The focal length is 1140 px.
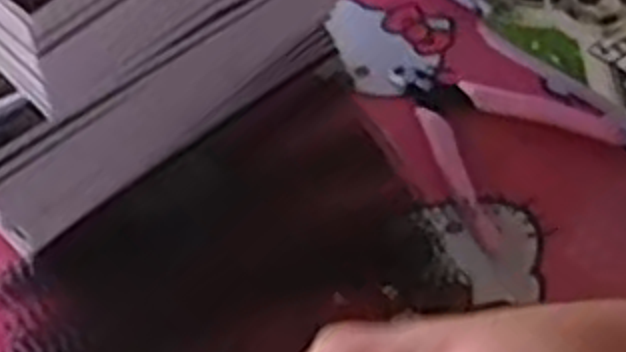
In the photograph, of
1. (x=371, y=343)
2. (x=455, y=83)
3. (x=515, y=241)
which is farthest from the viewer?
(x=455, y=83)

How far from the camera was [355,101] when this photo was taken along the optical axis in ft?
2.016

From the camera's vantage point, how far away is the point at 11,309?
1.795 feet

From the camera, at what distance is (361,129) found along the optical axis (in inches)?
24.14

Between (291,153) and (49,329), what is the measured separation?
15.4 centimetres

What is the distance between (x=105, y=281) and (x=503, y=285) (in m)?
0.195

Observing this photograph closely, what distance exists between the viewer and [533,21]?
587mm

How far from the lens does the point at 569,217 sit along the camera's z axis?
571mm

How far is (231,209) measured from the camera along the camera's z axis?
1.970ft

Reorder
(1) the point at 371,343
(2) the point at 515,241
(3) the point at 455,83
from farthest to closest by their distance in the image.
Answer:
(3) the point at 455,83
(2) the point at 515,241
(1) the point at 371,343

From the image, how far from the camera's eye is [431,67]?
63.4 centimetres

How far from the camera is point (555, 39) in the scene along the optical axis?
0.579 m

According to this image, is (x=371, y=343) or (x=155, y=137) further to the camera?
(x=155, y=137)

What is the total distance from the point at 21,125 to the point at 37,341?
0.112 m

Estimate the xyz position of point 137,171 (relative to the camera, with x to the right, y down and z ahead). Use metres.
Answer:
(-0.087, -0.003, 0.571)

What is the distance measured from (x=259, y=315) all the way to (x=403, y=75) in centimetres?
15.4

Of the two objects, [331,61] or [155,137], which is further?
[331,61]

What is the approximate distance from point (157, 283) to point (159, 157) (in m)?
0.063

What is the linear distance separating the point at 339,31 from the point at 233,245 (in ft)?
0.471

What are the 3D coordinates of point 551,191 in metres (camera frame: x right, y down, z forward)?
(0.122, 0.008, 0.579)

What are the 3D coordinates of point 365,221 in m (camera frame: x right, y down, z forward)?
(0.028, 0.024, 0.607)

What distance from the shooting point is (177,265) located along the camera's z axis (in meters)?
0.583

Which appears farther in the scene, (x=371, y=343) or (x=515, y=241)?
(x=515, y=241)
